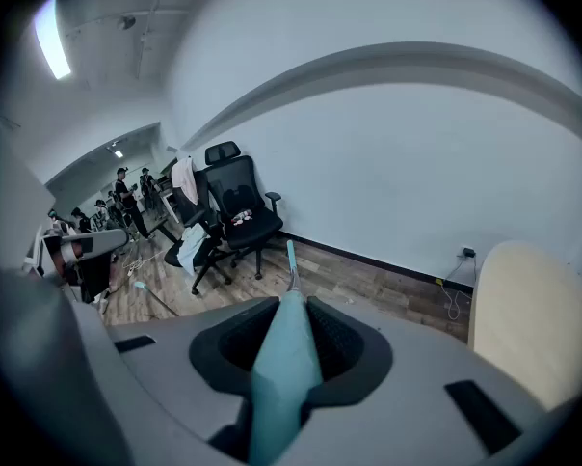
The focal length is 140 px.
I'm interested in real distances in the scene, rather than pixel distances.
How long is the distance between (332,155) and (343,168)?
111 millimetres

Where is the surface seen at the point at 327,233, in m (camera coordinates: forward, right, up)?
(1.348, 0.340, -0.010)

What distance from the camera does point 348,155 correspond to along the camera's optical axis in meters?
0.82

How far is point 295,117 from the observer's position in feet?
2.81

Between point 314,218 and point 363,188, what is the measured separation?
54.5cm

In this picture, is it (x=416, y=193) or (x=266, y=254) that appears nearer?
(x=416, y=193)

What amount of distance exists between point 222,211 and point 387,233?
57.98 inches

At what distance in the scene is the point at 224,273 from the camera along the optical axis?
136.4cm

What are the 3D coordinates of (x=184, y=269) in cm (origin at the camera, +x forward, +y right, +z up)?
(165.7, -139.0, -48.8)

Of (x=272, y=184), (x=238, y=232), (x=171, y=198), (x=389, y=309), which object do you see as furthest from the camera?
(x=171, y=198)

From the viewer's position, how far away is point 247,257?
5.395 feet

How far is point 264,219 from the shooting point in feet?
4.42

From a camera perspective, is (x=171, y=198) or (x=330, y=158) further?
(x=171, y=198)

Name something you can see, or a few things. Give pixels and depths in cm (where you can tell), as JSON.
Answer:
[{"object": "teal broom", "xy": [283, 367]}, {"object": "black office chair", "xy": [242, 207], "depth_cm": 145.3}]

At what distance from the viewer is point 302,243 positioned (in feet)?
5.41

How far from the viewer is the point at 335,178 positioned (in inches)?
38.24

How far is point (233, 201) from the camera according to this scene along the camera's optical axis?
139.4 cm

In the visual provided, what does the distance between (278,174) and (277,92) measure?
676 millimetres
